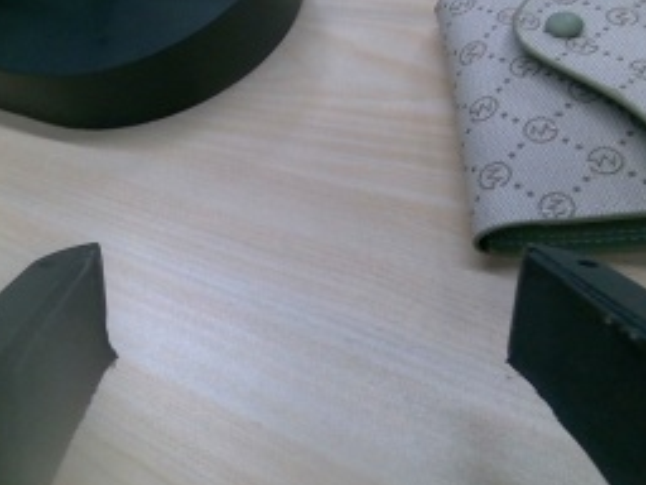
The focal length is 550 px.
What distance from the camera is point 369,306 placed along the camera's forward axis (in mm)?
160

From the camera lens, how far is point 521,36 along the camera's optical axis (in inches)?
6.65

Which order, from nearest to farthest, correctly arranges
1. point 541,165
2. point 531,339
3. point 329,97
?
point 531,339 < point 541,165 < point 329,97

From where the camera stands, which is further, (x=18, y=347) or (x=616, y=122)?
(x=616, y=122)

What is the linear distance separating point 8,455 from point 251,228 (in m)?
0.12

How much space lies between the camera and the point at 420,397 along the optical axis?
145mm

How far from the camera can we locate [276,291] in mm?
166

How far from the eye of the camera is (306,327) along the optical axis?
0.522ft

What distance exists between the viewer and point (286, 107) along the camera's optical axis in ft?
0.68

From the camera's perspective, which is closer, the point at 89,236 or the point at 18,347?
the point at 18,347

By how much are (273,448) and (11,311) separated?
9.0cm

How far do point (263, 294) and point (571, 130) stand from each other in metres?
0.10

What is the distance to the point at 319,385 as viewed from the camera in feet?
0.49

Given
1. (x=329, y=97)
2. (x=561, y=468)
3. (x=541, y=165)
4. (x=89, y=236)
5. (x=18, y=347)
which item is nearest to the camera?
(x=18, y=347)

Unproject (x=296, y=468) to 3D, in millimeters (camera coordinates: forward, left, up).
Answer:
(139, 7, -57)

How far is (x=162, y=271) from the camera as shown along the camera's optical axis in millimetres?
175

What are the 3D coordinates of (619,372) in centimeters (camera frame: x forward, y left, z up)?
(7.7, -3.9, -1.7)

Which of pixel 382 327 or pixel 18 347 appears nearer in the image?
pixel 18 347

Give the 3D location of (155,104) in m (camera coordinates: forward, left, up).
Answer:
(0.206, 0.065, 0.053)

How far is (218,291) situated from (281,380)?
0.115ft

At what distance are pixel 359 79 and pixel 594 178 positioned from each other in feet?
0.30

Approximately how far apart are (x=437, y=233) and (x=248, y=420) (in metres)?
0.08

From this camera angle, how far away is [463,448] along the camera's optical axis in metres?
0.14
